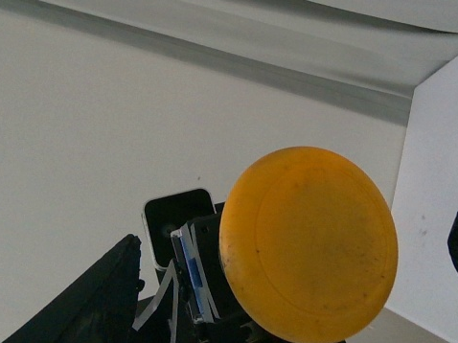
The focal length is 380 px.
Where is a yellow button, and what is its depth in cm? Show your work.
Location: (309, 246)
Edges: (264, 157), (353, 334)
Size in pixels = √((353 - 264)² + (334 - 157)²) = 198 px
Physical size ≈ 3.8 cm
Depth = focal length · physical size / size in pixels = 380 · 3.8 / 198 = 7.3 cm
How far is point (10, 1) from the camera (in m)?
0.832
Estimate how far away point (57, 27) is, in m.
0.828
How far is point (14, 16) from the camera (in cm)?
82.7
